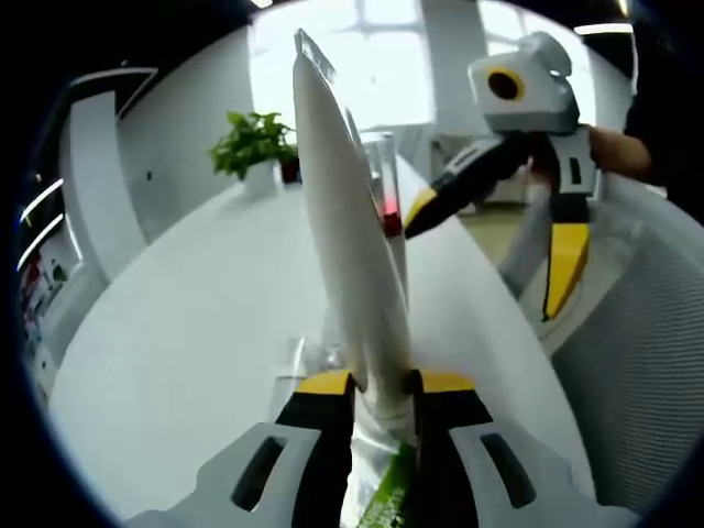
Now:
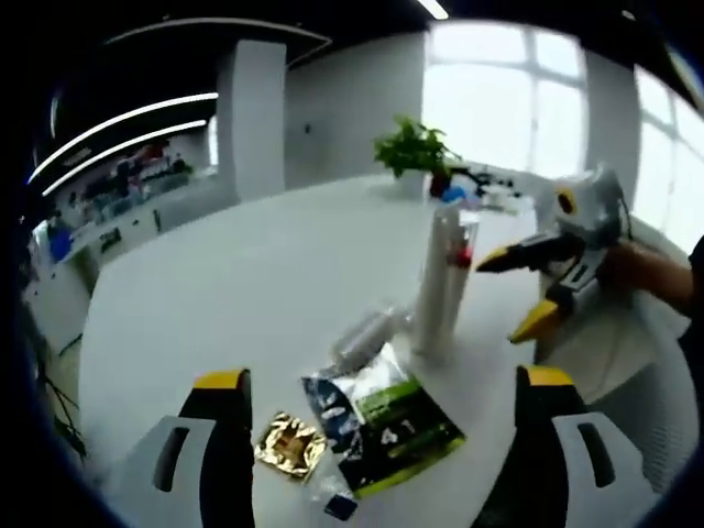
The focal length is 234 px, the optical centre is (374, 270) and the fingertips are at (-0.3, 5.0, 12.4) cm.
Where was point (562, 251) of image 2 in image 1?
[510, 161]
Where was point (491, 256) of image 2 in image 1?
[418, 207]
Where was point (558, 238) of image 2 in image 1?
[500, 144]
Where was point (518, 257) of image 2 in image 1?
[454, 194]
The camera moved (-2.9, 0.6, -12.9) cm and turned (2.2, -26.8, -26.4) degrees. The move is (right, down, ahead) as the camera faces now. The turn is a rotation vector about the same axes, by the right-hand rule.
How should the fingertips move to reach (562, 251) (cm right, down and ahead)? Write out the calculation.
Same point in image 1: (510, 161)
Lens distortion: noticeable, but triangulation still works here
Without the rotation = (510, 161) rotated by (-2.2, 26.8, 26.4) degrees = (796, 257)
Disparity in x = 796 − 562 = 234 px
Pixels from centre = 796 − 374 = 422 px
Depth = (focal length × move right − pixels from centre × move ahead) ÷ disparity = (234 × (-2.9) − 422 × (-12.9)) ÷ 234 = (-678.6 − (-5443.8)) ÷ 234 = 4765.2 ÷ 234 = 20.4 cm
Right of the camera ≈ 21.5 cm
Down from the camera ≈ -2.2 cm
Offset = (right, down, depth) − fingertips = (21.5, -2.2, 20.4) − (-0.3, 5.0, 12.4) = (21.8, -7.2, 8.0) cm
Between the fingers? no
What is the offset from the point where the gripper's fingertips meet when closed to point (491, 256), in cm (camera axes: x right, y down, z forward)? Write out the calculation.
Same point in image 1: (418, 207)
Lens distortion: too large to triangulate
Estimated depth ≈ 26.6 cm
Right of the camera ≈ 14.5 cm
Down from the camera ≈ -1.7 cm
Offset = (right, down, depth) − fingertips = (14.5, -1.7, 26.6) − (-0.3, 5.0, 12.4) = (14.8, -6.7, 14.2) cm
Between the fingers? no
